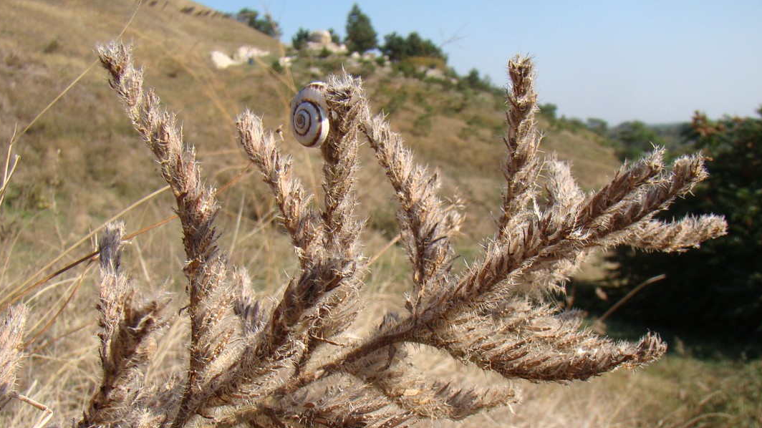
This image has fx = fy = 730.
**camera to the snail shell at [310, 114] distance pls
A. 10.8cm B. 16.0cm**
B. 16.0cm

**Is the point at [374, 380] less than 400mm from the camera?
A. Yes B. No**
A. Yes

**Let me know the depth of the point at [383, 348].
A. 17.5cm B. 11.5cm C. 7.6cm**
A. 17.5cm

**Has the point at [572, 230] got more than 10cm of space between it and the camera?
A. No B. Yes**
B. Yes

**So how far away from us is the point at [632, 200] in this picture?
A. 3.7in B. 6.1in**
B. 6.1in

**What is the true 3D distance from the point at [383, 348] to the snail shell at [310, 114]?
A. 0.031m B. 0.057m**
B. 0.057m

